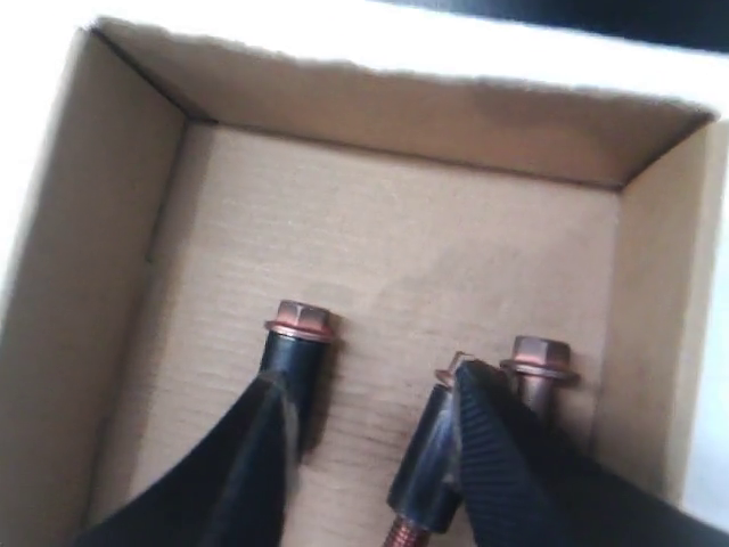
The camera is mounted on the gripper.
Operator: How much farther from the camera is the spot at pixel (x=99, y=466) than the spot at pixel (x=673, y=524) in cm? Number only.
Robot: 9.7
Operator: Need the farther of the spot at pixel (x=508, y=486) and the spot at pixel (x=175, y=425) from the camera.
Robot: spot at pixel (x=175, y=425)
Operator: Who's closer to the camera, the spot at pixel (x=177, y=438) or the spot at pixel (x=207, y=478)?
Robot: spot at pixel (x=207, y=478)
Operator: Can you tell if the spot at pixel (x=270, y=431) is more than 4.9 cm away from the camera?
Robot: Yes.
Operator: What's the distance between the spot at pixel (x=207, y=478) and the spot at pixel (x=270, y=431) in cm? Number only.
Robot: 1.7
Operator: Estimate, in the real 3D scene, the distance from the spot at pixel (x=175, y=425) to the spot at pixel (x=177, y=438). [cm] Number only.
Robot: 0.4
